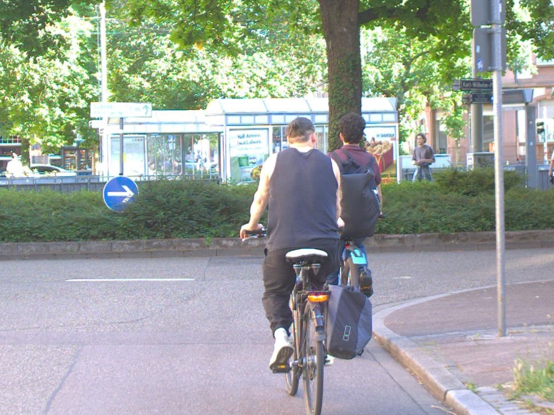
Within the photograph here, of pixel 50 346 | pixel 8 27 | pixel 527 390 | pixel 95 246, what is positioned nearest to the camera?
pixel 527 390

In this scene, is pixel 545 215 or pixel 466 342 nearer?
pixel 466 342

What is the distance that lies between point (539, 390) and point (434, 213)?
17.2m

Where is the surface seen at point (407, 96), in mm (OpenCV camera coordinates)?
(4364, -3681, 56056)

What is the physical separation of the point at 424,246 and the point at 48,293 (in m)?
9.37

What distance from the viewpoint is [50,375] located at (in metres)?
11.4

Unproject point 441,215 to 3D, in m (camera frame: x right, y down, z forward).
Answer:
(2.63, 0.12, 26.92)

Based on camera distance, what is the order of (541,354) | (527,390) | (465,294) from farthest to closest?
(465,294), (541,354), (527,390)

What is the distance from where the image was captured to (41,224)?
26.8 metres

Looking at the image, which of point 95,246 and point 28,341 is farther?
point 95,246

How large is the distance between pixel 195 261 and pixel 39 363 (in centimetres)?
1176

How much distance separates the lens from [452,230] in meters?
26.5

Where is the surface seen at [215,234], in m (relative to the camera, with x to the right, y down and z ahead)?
(-0.98, 0.43, 26.50)

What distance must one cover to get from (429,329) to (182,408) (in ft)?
15.4

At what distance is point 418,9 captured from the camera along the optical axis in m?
29.8

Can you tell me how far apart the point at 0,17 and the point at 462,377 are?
22913mm

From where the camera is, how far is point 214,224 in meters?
26.6

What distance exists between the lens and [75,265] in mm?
22661

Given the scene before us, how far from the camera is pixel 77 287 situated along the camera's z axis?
18819mm

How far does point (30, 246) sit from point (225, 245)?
313 cm

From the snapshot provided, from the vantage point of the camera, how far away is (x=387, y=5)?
3322 centimetres

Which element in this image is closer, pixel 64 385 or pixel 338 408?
pixel 338 408

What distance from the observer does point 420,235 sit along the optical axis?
2627 cm
